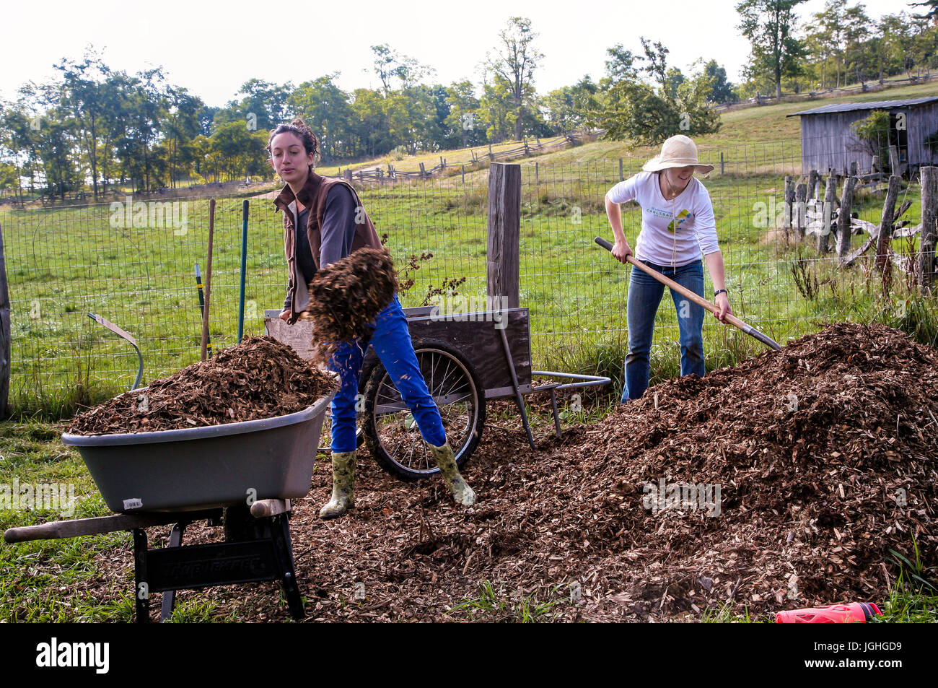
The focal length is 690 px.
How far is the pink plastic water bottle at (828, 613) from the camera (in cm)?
242.8
